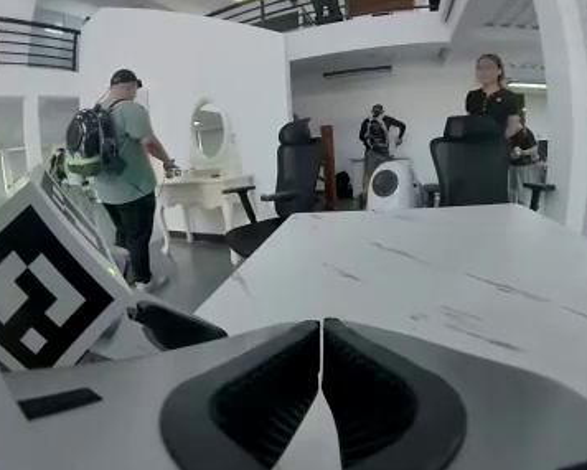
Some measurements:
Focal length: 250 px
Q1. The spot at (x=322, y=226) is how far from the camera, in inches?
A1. Approximately 24.6 inches.

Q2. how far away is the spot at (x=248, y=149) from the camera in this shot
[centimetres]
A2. Approximately 228.7 centimetres.

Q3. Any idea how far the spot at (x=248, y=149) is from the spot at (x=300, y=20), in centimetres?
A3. Approximately 268.4 centimetres.

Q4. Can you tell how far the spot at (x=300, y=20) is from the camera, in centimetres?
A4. Approximately 307.3 centimetres.

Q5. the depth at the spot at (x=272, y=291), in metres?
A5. Approximately 0.371 metres.

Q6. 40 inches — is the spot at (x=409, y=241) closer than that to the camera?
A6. Yes.

